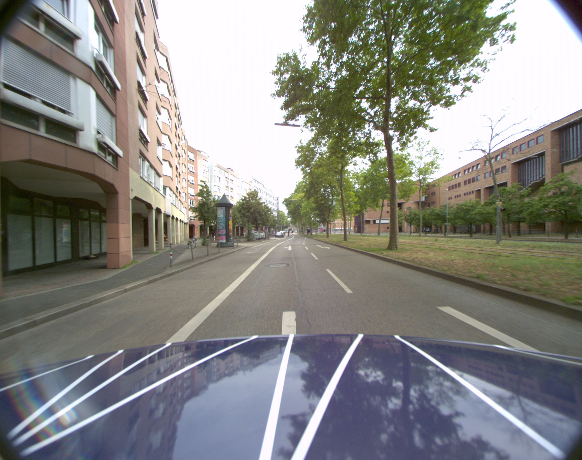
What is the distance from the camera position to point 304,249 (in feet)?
58.4

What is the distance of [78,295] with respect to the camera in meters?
5.43

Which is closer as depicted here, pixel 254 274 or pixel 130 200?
pixel 254 274

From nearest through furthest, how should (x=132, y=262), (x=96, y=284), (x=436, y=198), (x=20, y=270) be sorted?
(x=96, y=284), (x=20, y=270), (x=132, y=262), (x=436, y=198)

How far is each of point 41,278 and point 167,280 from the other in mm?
4319

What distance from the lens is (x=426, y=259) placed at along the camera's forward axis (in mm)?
9396

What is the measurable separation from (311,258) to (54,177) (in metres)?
10.8

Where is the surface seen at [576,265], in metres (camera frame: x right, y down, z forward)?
(10.62, 1.23, 7.65)

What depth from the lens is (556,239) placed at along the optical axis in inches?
937

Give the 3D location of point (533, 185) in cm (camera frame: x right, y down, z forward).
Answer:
(5183, -995, 4387)

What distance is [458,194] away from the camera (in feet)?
216

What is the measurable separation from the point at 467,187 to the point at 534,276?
73910mm

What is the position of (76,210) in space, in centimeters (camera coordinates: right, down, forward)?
(-1104, -110, 1046)

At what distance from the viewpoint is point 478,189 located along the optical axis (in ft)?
187

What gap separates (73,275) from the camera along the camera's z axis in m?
7.74

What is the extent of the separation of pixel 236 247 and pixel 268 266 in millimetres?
11770

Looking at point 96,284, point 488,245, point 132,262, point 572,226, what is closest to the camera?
point 96,284

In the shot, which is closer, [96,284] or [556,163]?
[96,284]

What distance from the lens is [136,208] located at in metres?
13.7

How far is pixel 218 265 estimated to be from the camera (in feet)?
35.7

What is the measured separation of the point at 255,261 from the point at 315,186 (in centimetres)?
1904

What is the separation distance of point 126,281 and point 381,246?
16022 mm

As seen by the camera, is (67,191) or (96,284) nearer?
(96,284)
